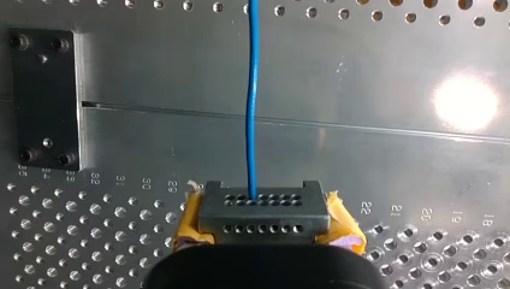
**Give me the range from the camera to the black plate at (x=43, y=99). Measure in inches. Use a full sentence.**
The camera sees the black plate at (x=43, y=99) at a depth of 10 in.

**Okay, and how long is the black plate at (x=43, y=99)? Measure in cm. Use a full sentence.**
A ruler laid along the black plate at (x=43, y=99) would read about 10 cm.

